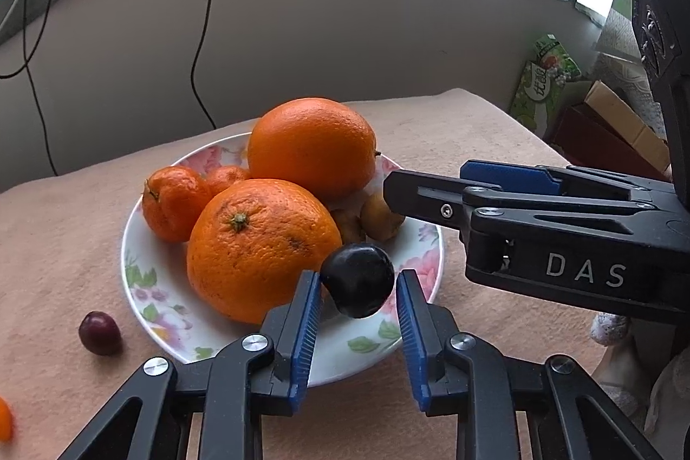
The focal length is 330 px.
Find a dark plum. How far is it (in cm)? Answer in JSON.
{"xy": [358, 281], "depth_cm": 11.2}
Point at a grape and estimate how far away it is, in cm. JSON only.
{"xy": [101, 332], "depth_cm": 12.1}
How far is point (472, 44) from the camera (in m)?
0.572
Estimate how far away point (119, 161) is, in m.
0.244
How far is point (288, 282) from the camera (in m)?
0.127
